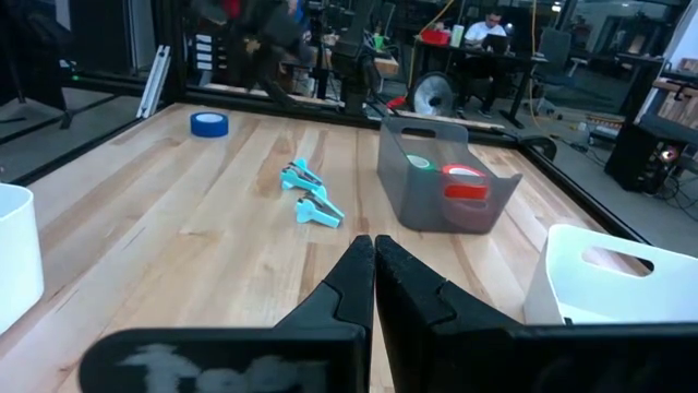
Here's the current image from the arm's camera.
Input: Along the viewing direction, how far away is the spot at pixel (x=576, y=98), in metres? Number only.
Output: 3.569
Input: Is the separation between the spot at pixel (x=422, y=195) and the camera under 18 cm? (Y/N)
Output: N
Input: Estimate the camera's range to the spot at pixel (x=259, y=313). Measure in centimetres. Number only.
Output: 28.4
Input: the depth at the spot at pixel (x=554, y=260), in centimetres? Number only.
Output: 32.1
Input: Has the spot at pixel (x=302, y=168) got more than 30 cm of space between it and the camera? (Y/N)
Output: Y
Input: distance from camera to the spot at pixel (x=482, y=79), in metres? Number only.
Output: 3.466
